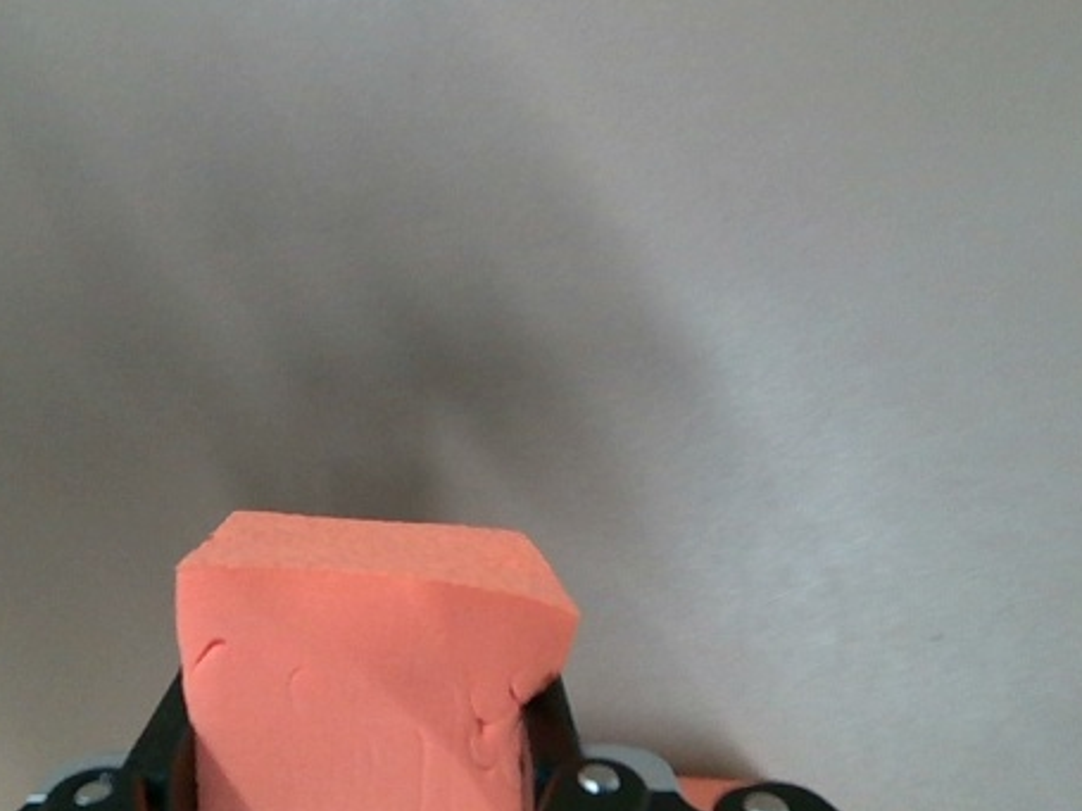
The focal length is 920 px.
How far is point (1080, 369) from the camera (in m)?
0.256
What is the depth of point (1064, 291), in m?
0.258
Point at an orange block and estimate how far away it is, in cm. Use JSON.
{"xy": [365, 657], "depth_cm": 13.0}
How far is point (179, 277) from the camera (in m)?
0.313
